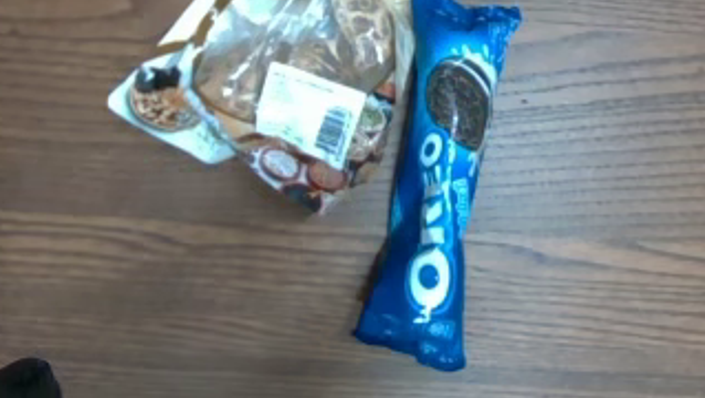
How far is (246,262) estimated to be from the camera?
405 mm

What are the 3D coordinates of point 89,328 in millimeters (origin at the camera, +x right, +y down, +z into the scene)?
(-140, 69, 409)

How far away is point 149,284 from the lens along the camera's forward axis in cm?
40.7

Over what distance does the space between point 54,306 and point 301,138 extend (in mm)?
169

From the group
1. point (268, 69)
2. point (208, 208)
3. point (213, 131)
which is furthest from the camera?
point (208, 208)

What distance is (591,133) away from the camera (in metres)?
0.396

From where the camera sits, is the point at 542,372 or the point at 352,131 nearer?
the point at 352,131

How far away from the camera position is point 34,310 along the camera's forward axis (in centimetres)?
41.0

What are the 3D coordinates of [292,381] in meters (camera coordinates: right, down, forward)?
(-0.031, 0.098, 0.404)

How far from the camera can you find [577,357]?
397mm

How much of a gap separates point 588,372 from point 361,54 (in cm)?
21.6

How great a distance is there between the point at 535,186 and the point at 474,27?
0.098m

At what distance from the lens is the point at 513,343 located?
0.399 m

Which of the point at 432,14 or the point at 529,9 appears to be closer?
the point at 432,14

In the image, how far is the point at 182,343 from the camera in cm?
40.7

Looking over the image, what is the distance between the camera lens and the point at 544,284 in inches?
15.66

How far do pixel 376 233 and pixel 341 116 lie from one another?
7.8 cm

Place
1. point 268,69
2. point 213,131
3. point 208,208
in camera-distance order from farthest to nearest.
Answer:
point 208,208
point 213,131
point 268,69

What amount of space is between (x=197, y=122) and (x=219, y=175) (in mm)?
38

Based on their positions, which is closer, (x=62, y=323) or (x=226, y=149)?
(x=226, y=149)

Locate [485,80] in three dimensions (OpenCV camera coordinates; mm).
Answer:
(69, -61, 363)

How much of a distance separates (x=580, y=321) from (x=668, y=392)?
0.211 feet

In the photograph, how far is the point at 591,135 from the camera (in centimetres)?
39.6
